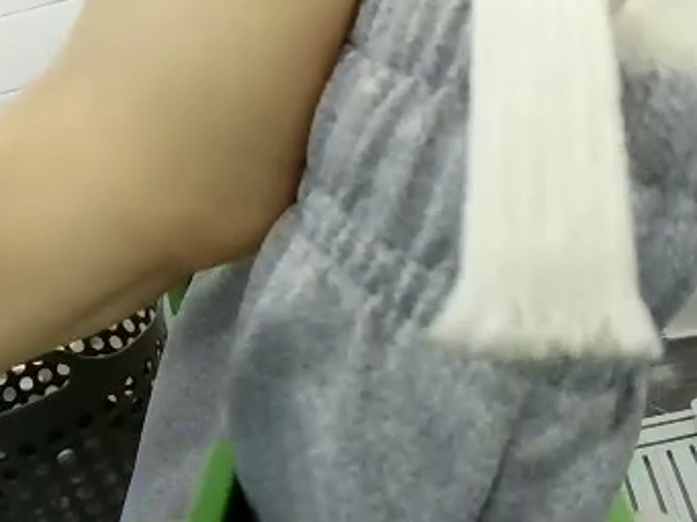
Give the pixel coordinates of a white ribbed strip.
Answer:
(538, 175)

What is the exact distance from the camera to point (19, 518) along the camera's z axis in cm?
50.5

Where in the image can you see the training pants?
(446, 439)

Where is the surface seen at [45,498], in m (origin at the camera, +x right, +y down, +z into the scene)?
(-0.219, 0.178, 0.494)

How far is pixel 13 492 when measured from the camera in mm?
482

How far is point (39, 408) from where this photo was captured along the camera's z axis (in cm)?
44.9

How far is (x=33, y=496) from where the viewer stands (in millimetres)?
489

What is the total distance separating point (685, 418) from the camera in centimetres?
82.7

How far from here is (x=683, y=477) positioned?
74.9 centimetres

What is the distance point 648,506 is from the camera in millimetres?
721

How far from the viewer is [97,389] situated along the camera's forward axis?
0.481 m
